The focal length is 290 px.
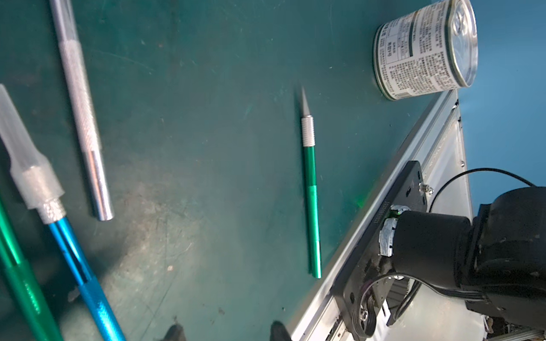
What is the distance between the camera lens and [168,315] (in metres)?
0.140

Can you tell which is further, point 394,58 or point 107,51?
point 394,58

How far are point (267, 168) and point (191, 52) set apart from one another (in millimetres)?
82

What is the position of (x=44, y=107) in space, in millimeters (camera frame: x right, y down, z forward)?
(-86, -22, 95)

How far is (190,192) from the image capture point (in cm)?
14.6

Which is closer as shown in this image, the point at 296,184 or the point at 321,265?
the point at 296,184

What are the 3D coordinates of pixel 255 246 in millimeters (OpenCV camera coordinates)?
(-13, 45, 184)

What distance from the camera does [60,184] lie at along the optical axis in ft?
0.331

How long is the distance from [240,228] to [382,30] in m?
0.231

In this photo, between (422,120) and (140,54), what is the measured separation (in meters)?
0.366

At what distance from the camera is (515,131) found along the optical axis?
0.479m

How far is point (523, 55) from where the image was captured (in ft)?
1.375

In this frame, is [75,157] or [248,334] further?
[248,334]

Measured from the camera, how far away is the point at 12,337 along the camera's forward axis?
3.64 inches

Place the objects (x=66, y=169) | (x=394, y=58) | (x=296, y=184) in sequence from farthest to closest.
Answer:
(x=394, y=58) → (x=296, y=184) → (x=66, y=169)

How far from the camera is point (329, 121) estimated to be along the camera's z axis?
0.239 m

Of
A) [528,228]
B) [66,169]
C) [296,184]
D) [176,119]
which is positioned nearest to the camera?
[66,169]

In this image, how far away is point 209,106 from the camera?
152 millimetres

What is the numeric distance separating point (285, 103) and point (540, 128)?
0.444 m

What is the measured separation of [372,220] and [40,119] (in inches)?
11.07

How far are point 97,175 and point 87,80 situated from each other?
0.037 m

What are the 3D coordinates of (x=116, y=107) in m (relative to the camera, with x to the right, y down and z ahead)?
(-0.068, -0.026, 0.115)

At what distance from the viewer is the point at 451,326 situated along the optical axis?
52.2 centimetres
